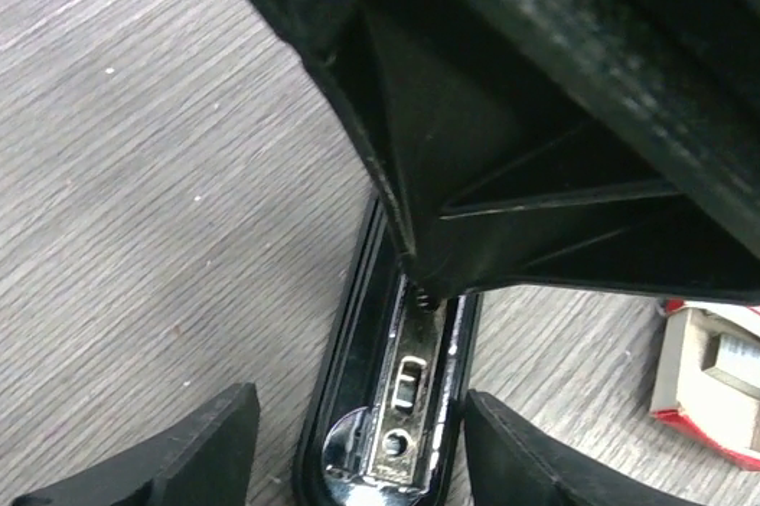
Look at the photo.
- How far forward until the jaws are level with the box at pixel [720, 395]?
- Close to 1.1 centimetres.
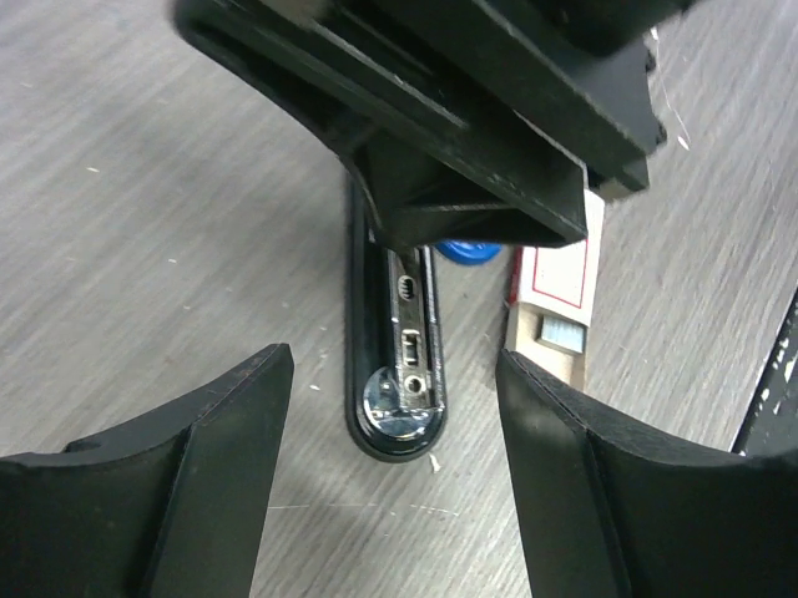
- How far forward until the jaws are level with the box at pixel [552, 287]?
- Close to 6.1 centimetres.
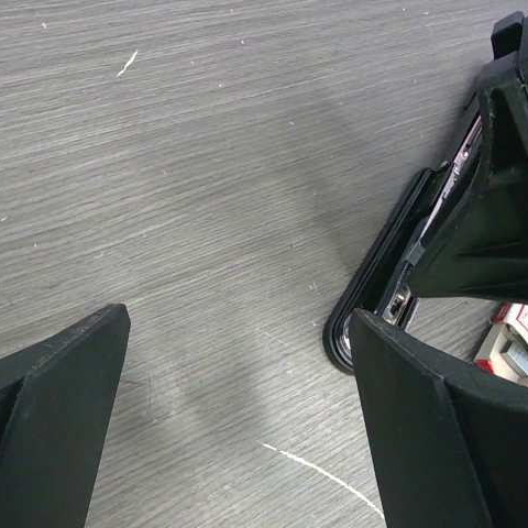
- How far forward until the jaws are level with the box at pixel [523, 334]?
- Close to 5.8 centimetres.
